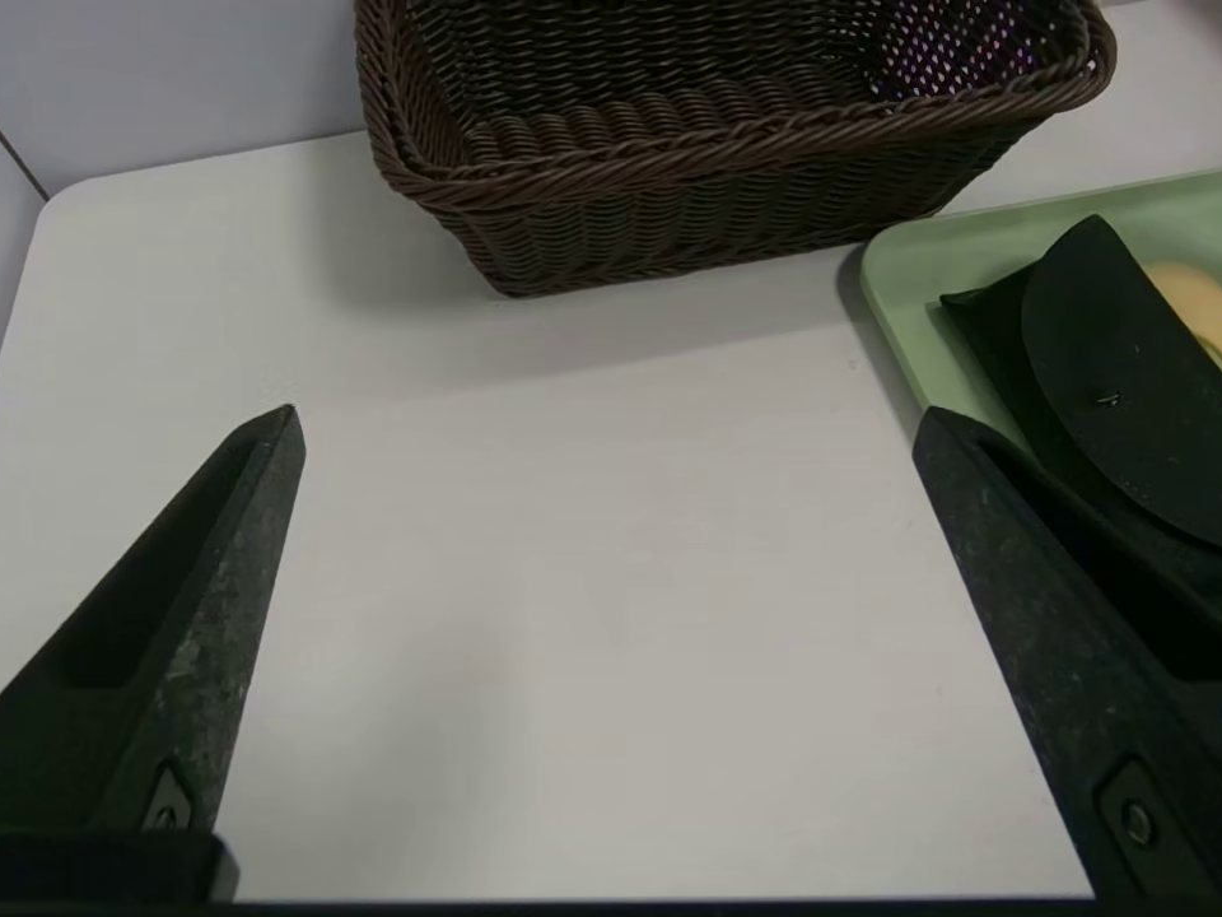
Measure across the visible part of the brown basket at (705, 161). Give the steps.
Real size ≈ 26.0 cm
Edge pixels: (373, 147), (1007, 147)
Size in the image = 1007 - 373 = 634 px
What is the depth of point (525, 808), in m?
0.280
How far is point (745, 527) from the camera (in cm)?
32.8
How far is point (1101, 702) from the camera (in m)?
0.079
